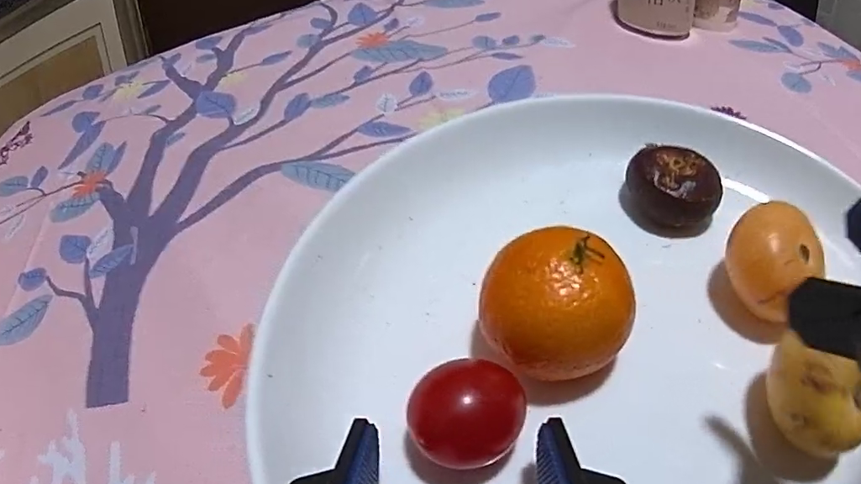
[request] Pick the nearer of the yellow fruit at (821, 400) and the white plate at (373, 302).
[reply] The yellow fruit is nearer.
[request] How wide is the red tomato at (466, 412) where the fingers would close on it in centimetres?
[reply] It's about 3.0cm across.
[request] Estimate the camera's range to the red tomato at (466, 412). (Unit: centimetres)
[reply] 12.3cm, roughly.
